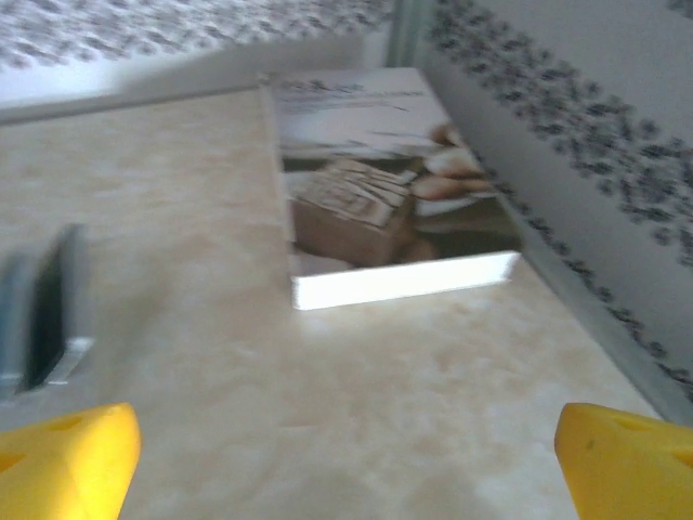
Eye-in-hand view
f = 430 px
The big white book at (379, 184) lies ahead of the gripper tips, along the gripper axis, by 10.6 in.
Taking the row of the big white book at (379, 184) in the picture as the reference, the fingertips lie below it.
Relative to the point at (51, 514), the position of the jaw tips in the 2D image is higher.
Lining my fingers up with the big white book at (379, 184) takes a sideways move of 1.1 in right.
